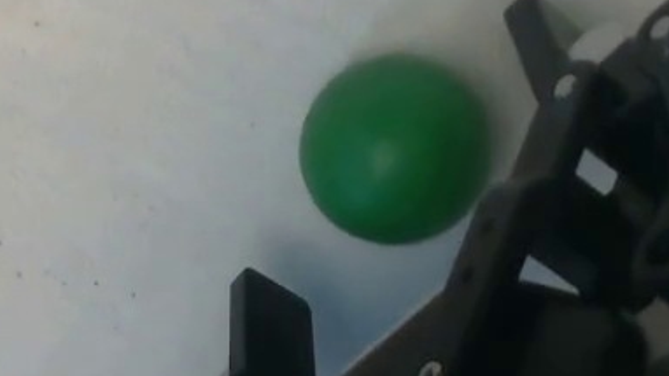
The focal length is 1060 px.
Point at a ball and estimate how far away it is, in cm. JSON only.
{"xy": [394, 149], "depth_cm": 22.8}
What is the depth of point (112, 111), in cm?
26.8
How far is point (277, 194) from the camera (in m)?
0.282
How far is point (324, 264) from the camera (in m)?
0.296
